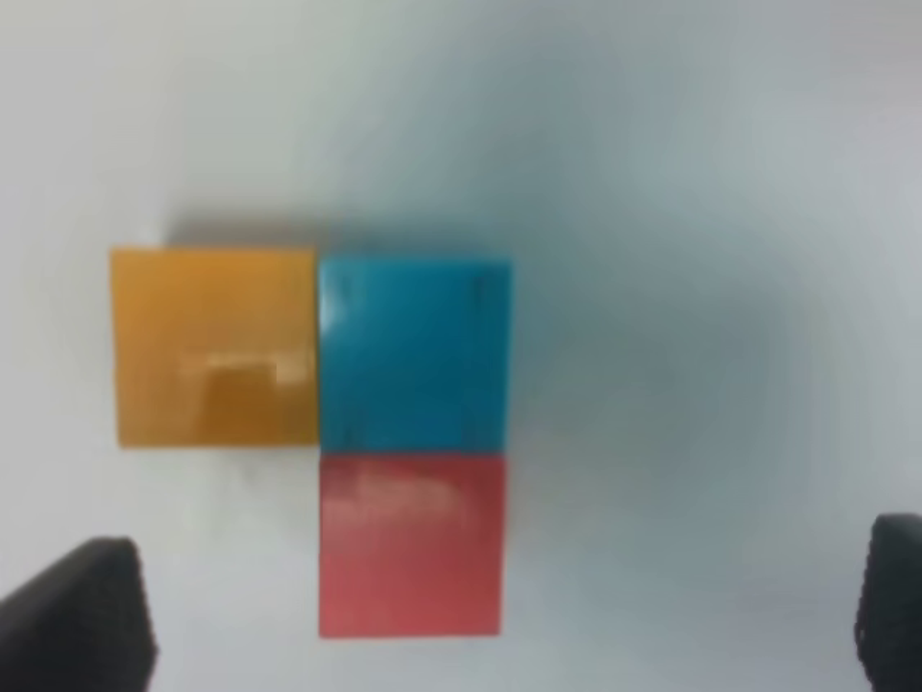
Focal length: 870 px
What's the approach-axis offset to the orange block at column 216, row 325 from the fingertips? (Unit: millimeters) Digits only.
76

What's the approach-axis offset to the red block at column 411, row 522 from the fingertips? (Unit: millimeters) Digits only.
62

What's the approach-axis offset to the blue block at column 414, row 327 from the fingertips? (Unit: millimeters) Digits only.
74

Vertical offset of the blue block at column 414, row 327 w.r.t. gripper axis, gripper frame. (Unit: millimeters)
up: 6

